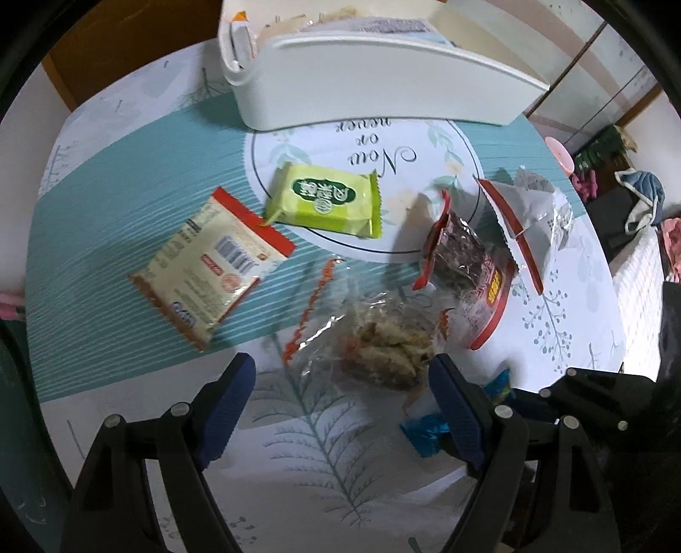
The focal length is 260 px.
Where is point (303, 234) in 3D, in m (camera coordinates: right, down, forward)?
(-0.021, -0.033, 0.156)

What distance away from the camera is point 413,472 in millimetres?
132

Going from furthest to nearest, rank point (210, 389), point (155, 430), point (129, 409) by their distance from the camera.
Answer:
point (129, 409), point (210, 389), point (155, 430)

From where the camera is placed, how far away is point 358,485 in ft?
0.42

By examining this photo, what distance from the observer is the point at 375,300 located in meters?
0.14

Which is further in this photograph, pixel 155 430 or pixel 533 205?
pixel 533 205

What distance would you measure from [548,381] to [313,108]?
0.939ft

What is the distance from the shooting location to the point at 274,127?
167 mm

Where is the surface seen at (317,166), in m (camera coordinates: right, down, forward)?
(-0.013, -0.074, 0.147)

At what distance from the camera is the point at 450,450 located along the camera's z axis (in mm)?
115

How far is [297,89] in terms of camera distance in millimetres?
134

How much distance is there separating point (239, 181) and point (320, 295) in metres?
0.10

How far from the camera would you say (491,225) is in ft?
0.59

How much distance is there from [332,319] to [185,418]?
0.10 m

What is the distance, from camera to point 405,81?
145 mm

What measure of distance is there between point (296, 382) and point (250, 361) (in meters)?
0.04

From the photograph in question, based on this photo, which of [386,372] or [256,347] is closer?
[386,372]

